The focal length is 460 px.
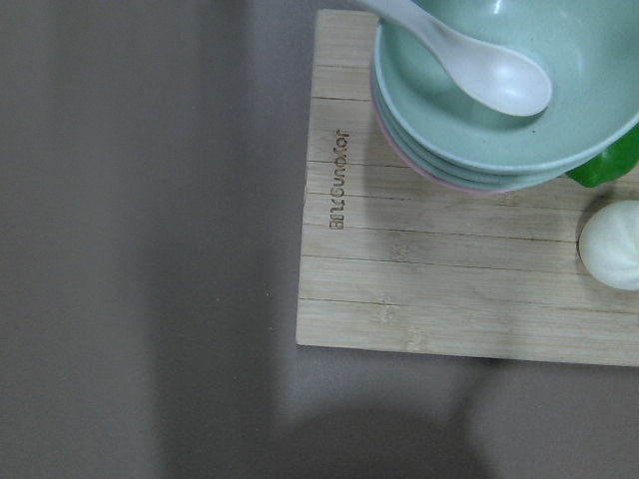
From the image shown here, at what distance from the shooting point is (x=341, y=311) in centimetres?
33.3

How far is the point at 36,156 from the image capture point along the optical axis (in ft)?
1.133

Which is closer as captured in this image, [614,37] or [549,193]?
[614,37]

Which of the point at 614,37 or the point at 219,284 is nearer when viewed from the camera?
the point at 614,37

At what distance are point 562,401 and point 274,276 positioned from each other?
9.16 inches

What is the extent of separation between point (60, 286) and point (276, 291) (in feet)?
0.532

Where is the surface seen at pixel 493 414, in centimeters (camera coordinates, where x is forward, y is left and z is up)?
(34.2, -12.8, -13.1)

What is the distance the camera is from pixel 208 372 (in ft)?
1.132

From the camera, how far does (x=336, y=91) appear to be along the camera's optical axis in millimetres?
328

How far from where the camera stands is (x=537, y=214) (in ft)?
1.081

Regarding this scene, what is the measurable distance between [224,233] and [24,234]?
15.1 centimetres

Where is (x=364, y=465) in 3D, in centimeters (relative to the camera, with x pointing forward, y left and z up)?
(34.4, -3.3, -17.0)

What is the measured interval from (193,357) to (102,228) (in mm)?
118

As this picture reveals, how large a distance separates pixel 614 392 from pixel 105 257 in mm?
391

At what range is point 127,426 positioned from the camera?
1.138 ft

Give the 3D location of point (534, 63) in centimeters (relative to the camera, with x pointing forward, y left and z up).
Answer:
(26.3, -12.2, 10.0)

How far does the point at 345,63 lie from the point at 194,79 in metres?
0.113

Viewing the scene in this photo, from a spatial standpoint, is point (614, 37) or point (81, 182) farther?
point (81, 182)

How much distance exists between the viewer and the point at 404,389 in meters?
0.343

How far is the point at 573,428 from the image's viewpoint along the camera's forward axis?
341mm

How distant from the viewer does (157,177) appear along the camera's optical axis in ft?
1.126
